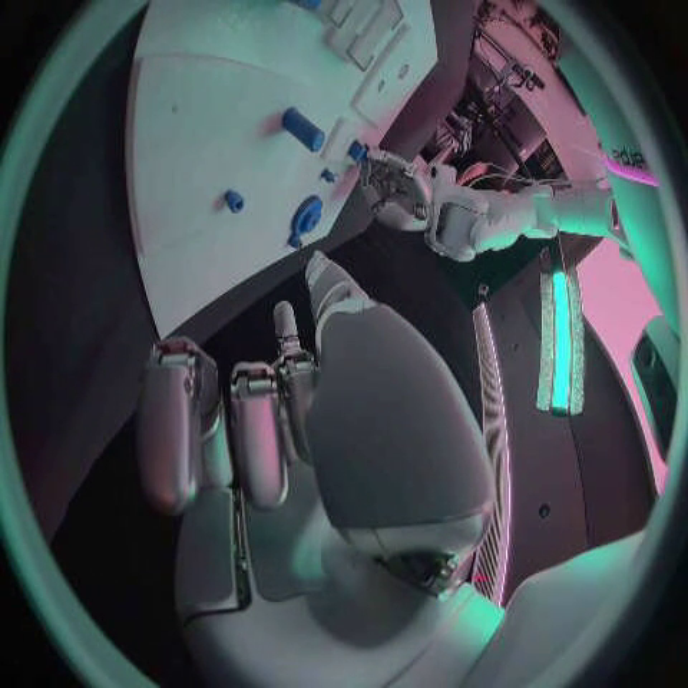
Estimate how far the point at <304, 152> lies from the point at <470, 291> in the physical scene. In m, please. 3.33
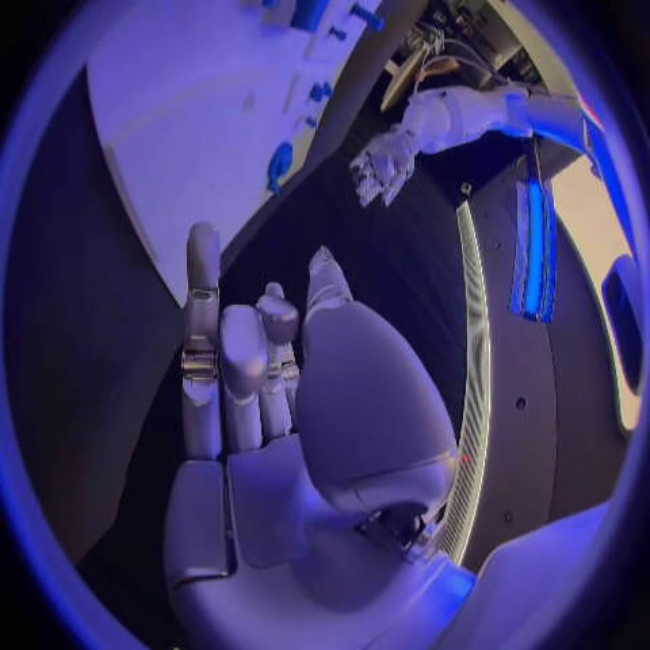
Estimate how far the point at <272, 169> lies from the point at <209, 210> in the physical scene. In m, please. 0.13
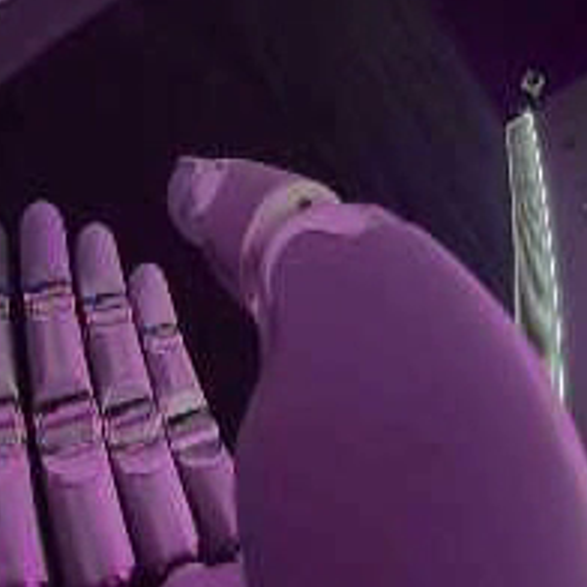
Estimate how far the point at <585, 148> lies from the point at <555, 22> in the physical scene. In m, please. 0.83
